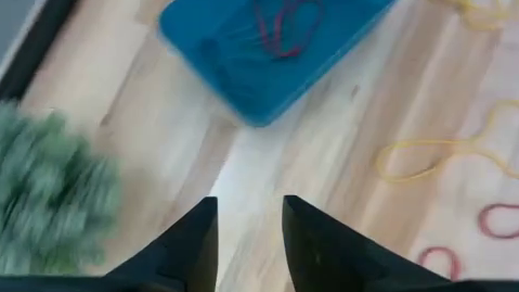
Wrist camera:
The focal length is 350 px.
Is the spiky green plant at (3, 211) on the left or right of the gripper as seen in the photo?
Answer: The answer is left.
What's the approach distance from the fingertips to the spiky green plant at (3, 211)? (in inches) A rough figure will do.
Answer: The spiky green plant at (3, 211) is 3 in ahead.
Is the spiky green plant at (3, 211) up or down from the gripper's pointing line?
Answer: In the gripper frame, the vertical direction toward the spiky green plant at (3, 211) is down.
